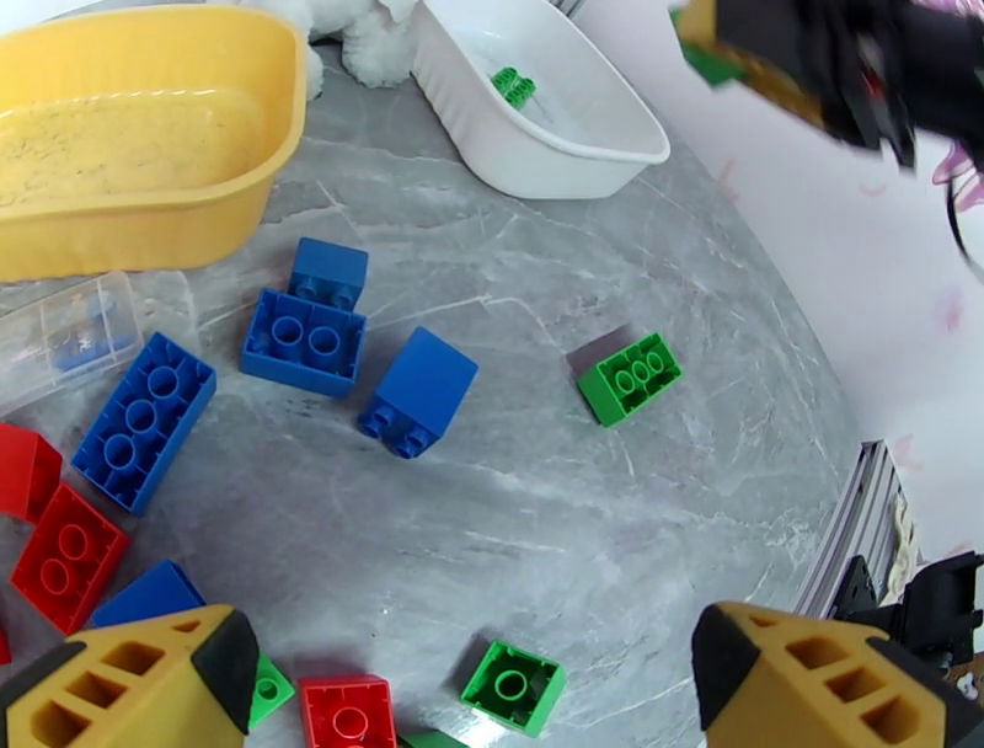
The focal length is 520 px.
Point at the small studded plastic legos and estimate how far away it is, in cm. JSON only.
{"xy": [303, 337], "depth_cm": 20.7}
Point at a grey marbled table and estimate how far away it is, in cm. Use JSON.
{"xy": [518, 516], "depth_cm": 23.7}
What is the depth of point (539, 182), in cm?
30.4
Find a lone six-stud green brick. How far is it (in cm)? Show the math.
Pixel: (630, 378)
Edge pixels: (614, 353), (645, 404)
Size in the image = sqrt((645 - 614)^2 + (404 - 353)^2) = 60 px
Physical size ≈ 3.3 cm
Distance = focal length * physical size / size in the image = 520 * 3.3 / 60 = 28.6 cm
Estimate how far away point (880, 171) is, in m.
0.377
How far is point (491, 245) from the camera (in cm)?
29.7
